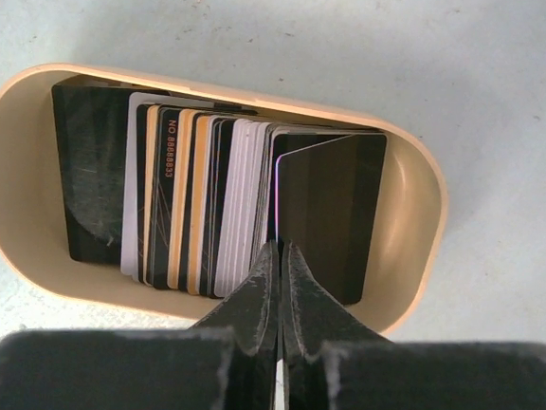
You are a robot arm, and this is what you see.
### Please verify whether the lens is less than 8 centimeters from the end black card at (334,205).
No

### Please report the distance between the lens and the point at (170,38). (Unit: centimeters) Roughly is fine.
19 centimeters

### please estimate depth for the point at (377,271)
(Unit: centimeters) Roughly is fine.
20 centimeters

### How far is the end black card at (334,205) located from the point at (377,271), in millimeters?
46 millimeters

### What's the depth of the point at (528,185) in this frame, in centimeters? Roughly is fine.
20 centimeters

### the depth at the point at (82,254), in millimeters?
201 millimeters

